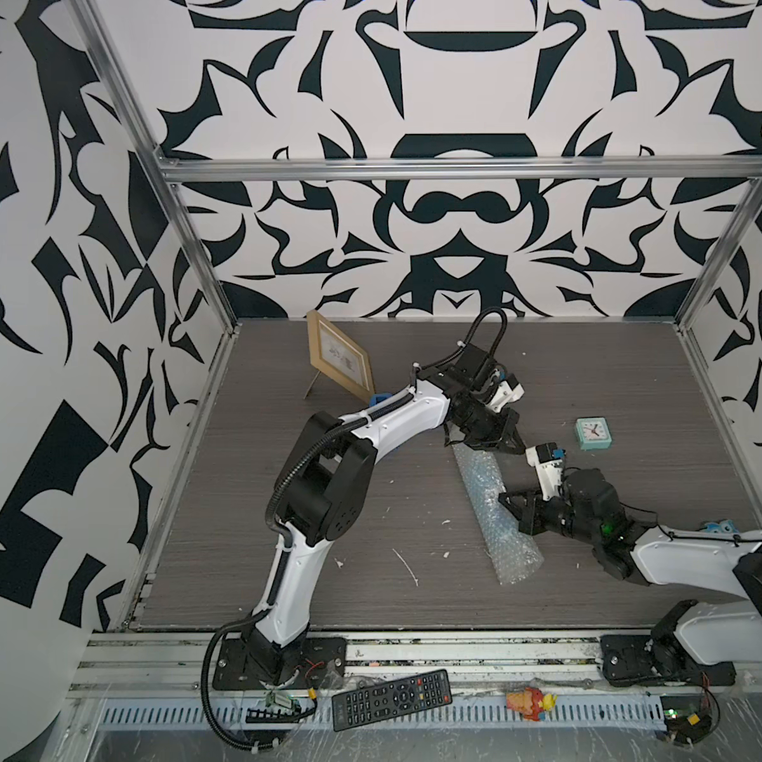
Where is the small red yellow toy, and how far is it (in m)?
(530, 703), 0.694 m
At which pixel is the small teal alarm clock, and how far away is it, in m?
(593, 433), 1.002 m
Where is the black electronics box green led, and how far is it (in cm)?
(688, 719), 71.6 cm
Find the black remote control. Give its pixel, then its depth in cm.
(390, 698), 71.1 cm
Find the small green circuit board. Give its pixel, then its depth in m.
(274, 698), 0.698 m
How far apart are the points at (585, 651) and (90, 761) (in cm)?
74.0
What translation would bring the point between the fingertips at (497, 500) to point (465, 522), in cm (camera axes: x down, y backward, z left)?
5.0, -3.2, 5.6
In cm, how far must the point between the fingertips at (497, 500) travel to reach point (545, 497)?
11.2
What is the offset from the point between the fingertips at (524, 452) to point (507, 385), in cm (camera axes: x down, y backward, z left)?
-12.3, 1.7, 3.4
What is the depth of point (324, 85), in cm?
83.9
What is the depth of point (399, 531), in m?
0.892
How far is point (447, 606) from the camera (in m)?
0.812
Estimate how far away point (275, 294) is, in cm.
120.2
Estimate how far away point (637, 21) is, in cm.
76.9
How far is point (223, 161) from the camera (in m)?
0.940
